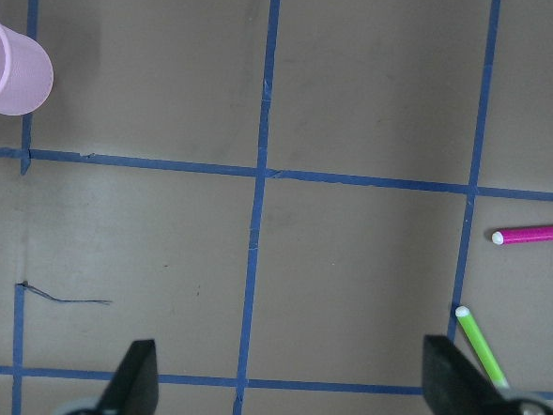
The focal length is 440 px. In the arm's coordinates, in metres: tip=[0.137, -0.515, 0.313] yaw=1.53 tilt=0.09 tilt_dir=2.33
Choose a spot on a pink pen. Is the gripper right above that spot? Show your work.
Pink pen: pixel (529, 234)
Where the gripper would land: (247, 230)
Error right in the image ≈ 0.312 m
Error up in the image ≈ -0.013 m
Image right, in the arm's axes = (cos(yaw), sin(yaw)) = (cos(1.53), sin(1.53)) = (0.041, 0.999)
Image up, in the arm's axes = (-sin(yaw), cos(yaw)) = (-0.999, 0.041)
Move = error right × image right + error up × image up = 0.312 × (0.041, 0.999) + (-0.013) × (-0.999, 0.041) = (0.026, 0.311) m
Goal = tip + move = (0.137, -0.515) + (0.026, 0.311) = (0.163, -0.204) m
Length of the move = √(0.026² + 0.311²) = 0.312 m
Lined up (within 0.02 m)? 0.312 ≥ 0.02, so no
